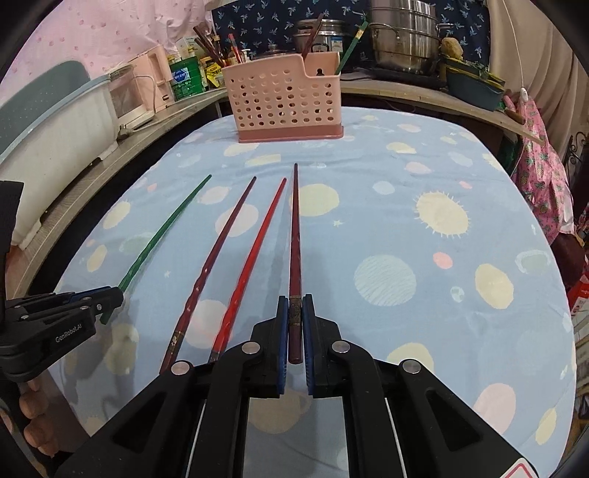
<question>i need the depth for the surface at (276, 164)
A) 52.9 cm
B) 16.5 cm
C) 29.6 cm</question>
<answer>C)</answer>
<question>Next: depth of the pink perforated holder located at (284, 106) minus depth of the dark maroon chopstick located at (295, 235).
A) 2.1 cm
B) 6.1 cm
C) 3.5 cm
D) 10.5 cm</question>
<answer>D)</answer>
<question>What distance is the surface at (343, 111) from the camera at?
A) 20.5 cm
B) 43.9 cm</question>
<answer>B)</answer>
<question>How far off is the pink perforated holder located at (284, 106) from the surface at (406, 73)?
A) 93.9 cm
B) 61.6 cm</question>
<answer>B)</answer>
